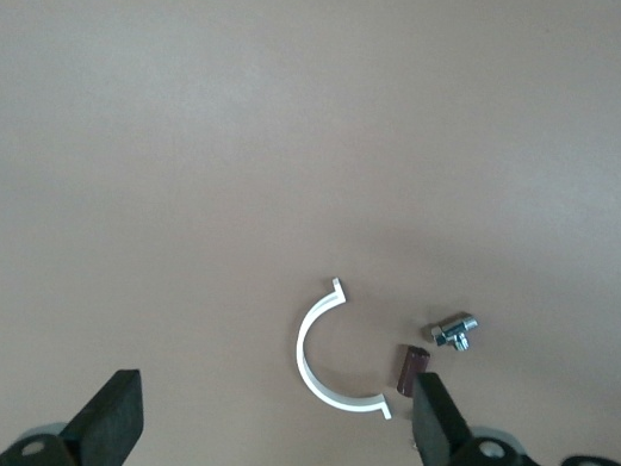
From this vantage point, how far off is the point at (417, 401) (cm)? 15.3 centimeters
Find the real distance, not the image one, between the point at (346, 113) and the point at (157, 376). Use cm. 43.8 centimeters
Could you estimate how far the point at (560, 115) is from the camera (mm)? 571 millimeters
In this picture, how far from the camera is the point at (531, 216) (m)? 0.591 meters
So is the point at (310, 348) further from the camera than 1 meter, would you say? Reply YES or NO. NO
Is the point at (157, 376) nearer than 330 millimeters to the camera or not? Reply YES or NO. NO
